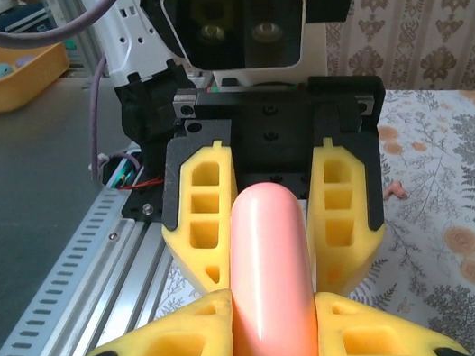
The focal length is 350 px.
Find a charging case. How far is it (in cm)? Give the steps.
Position in the image: (269, 276)
Edges: (232, 290), (311, 286)
Size in the image = √((311 − 232)² + (290 − 286)²) = 79 px
Physical size ≈ 1.9 cm
Depth = focal length × physical size / size in the image = 350 × 1.9 / 79 = 8.4 cm
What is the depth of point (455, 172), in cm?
47.7
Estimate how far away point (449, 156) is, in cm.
50.5
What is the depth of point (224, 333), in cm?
7.0
